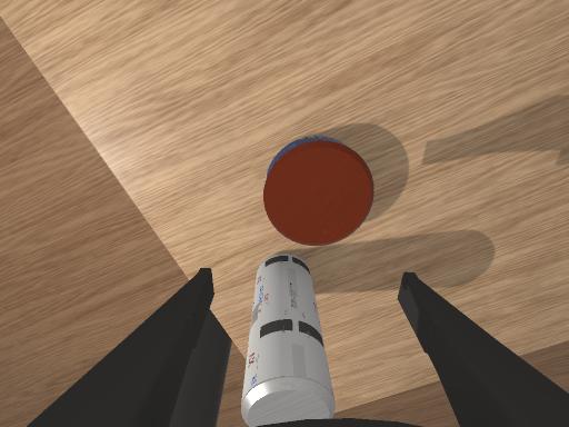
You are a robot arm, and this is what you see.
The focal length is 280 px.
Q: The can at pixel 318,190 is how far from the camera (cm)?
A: 20.6 cm from the camera.
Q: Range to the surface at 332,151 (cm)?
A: Somewhere near 19.5 cm.
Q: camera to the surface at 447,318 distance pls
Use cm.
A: Somewhere near 9.8 cm.
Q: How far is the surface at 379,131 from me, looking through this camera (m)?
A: The surface at 379,131 sits about 0.225 m away.
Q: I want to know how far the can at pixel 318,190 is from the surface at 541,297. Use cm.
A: Best guess: 28.5 cm.
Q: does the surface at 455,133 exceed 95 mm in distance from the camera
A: Yes.
